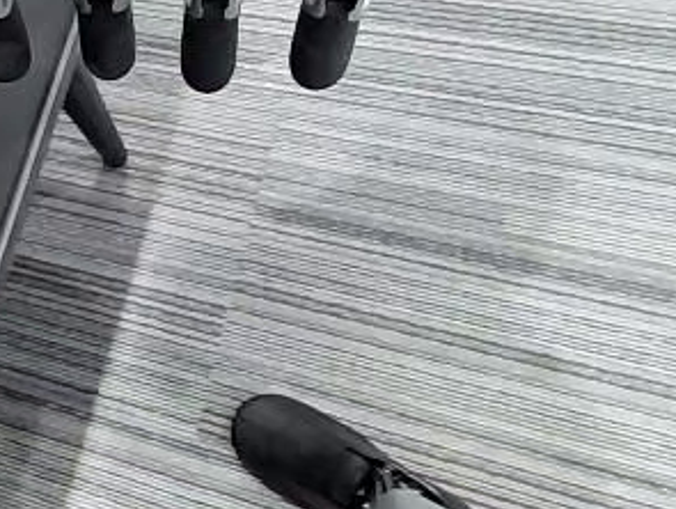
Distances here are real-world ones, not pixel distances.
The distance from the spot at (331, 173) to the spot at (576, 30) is 23 cm.
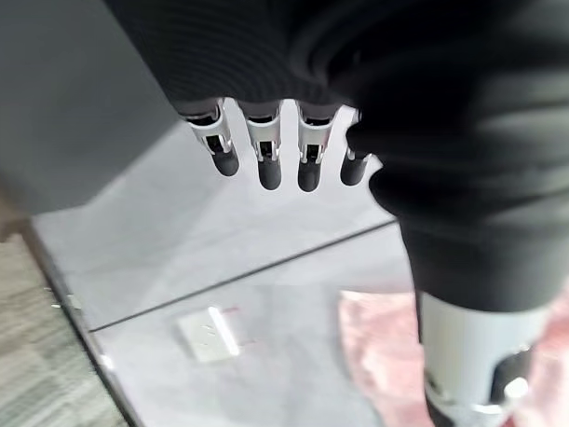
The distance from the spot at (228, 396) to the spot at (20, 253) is 54 cm.
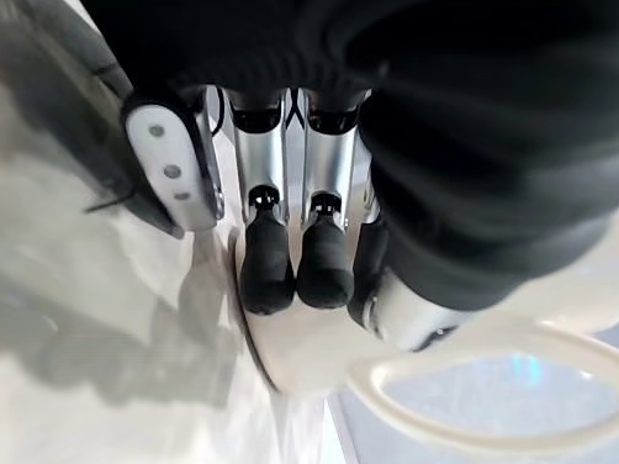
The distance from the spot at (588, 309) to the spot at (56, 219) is 19 cm.
